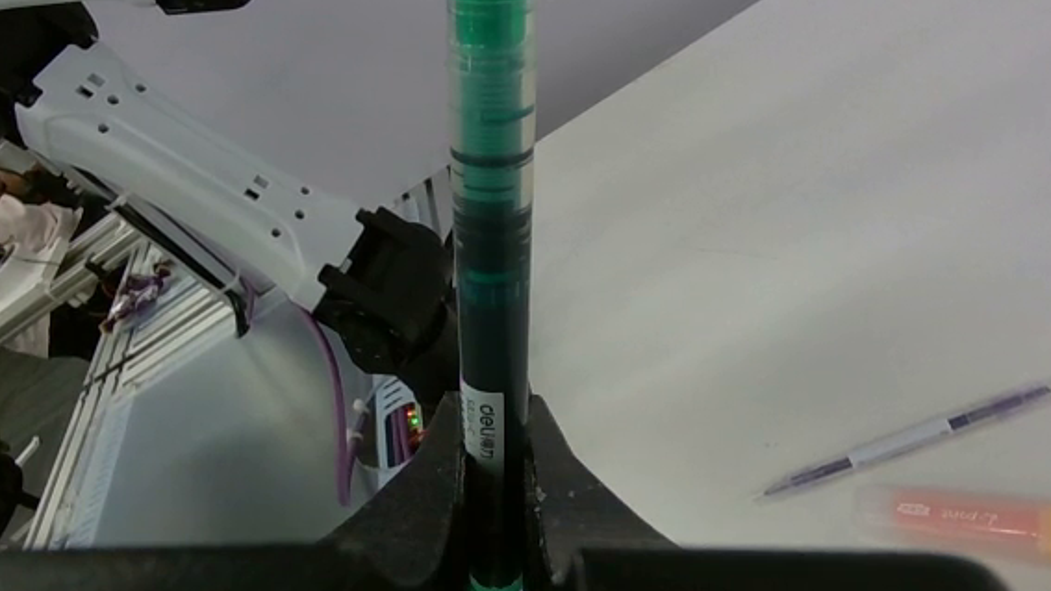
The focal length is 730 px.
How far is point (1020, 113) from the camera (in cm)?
43.5
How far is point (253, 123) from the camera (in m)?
0.707
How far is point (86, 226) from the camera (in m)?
1.309
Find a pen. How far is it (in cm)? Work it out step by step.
Pixel: (925, 432)
Edges: (762, 495), (1050, 386)
Size in the image = √((1050 - 762)² + (495 - 386)²) = 308 px
Real size ≈ 14.2 cm
Distance = focal length × real size / size in the image = 730 × 14.2 / 308 = 33.7 cm
